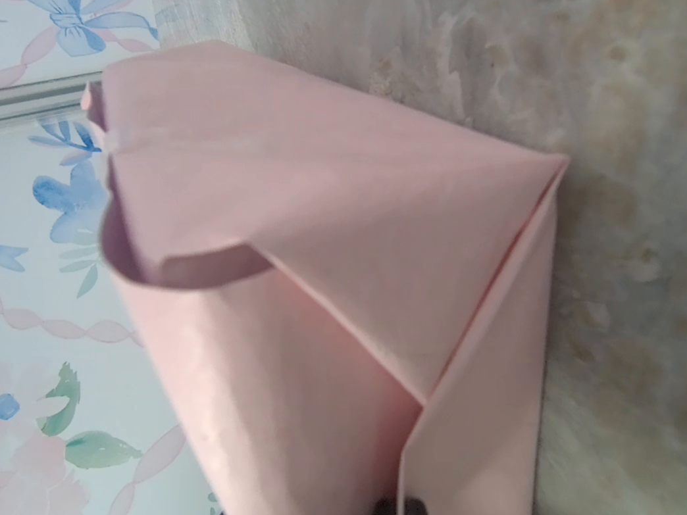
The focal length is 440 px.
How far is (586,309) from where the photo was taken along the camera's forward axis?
0.091 metres

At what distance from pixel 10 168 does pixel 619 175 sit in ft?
2.637

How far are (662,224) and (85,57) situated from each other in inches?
30.24

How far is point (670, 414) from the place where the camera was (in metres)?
0.079

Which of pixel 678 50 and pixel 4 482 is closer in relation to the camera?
pixel 678 50

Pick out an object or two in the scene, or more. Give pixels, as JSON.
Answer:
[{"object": "paper", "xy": [320, 261]}]

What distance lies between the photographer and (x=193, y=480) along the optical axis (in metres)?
0.655

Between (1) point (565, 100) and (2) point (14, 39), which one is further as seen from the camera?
(2) point (14, 39)

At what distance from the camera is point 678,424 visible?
0.078m

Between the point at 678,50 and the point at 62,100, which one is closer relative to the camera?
the point at 678,50

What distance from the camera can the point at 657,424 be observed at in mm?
83

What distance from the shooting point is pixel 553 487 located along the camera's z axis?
123mm

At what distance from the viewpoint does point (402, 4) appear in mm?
120

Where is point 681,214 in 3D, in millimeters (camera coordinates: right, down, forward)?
(56, -7, 67)

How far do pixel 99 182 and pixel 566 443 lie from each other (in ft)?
2.443

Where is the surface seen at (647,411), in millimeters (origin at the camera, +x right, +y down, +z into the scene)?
(64, 30, 84)

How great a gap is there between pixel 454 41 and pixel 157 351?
0.292 ft

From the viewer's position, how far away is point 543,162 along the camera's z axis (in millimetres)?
84
